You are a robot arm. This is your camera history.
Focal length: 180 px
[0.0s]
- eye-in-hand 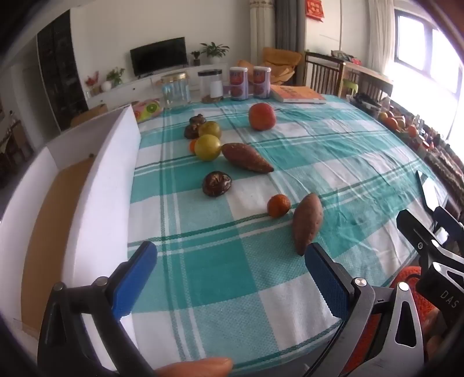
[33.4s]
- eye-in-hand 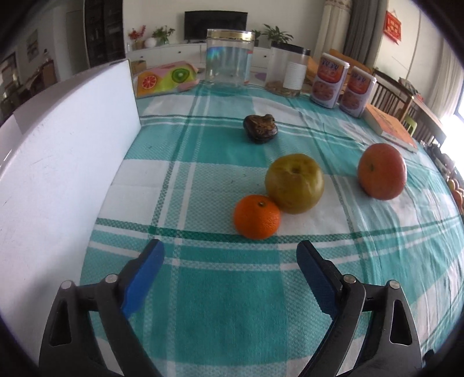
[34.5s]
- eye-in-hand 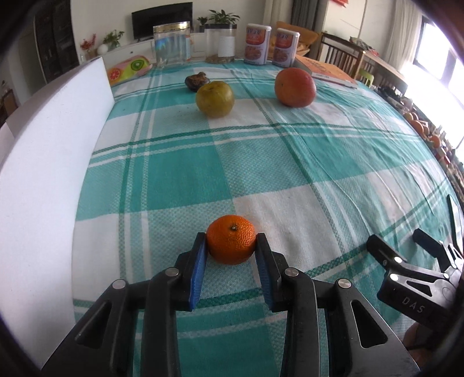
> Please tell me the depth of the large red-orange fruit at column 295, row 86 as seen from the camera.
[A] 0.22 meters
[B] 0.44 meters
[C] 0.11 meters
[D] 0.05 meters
A
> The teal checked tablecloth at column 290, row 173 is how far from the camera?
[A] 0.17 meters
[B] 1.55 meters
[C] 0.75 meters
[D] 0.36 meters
A
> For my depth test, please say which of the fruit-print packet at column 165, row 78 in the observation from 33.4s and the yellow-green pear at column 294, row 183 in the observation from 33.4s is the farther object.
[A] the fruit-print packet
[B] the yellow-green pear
A
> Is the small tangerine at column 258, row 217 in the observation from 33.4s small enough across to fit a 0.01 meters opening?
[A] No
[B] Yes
A
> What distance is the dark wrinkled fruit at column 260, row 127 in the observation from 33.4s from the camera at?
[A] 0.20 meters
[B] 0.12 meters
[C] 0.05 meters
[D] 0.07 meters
A
